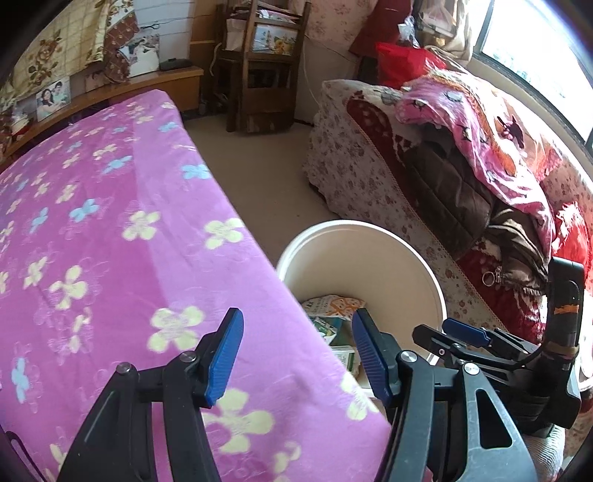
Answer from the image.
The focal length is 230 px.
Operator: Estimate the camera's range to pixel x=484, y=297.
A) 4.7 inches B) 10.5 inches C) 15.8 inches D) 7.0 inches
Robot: C)
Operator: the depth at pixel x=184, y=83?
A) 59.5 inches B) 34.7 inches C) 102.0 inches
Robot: B)
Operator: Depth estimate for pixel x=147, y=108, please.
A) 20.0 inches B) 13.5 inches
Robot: B)
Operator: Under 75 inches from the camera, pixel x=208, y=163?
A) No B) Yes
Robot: B)
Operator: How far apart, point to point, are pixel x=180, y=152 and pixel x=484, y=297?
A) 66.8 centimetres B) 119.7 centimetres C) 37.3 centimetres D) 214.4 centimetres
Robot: A)
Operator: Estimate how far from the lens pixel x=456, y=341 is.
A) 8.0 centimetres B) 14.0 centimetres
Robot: B)
